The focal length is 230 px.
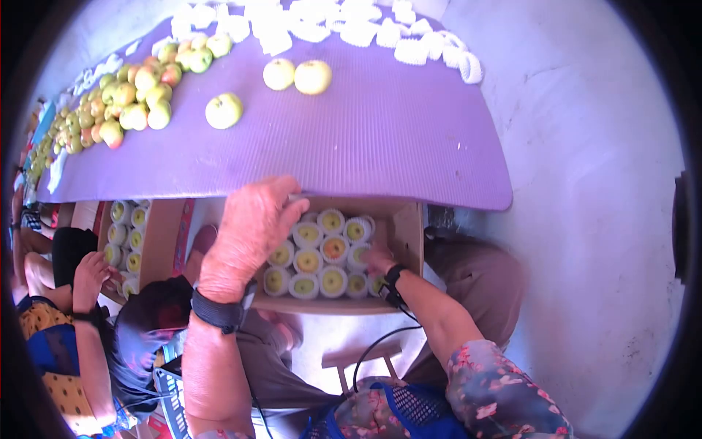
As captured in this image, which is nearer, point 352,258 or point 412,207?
point 412,207

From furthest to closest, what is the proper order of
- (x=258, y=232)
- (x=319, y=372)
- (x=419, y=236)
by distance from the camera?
(x=319, y=372) > (x=419, y=236) > (x=258, y=232)

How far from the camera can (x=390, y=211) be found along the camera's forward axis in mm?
664

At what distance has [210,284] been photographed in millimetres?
179

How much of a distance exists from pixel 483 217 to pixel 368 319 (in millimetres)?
472

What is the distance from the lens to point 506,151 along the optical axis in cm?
38.2

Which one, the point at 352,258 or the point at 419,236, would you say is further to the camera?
the point at 352,258

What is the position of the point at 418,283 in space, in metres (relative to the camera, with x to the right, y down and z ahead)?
(0.129, 0.104, 0.393)

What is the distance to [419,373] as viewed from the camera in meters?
0.349

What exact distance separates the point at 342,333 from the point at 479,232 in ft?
1.685

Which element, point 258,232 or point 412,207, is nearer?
point 258,232

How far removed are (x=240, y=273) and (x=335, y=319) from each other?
557 mm

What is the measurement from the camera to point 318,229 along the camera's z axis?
63.3 centimetres

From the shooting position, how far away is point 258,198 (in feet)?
0.672

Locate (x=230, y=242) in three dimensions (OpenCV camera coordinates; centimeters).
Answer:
(-11.2, 1.4, 19.1)

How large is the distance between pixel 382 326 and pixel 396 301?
0.292 meters

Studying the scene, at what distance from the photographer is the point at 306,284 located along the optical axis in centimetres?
56.6

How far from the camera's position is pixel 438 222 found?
2.379 feet

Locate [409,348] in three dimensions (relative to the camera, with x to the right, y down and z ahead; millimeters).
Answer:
(211, 422, 680)

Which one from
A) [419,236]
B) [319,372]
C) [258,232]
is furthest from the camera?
[319,372]

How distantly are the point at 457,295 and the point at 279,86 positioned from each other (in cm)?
50.0

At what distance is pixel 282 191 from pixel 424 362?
394 mm

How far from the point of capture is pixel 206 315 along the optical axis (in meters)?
0.173
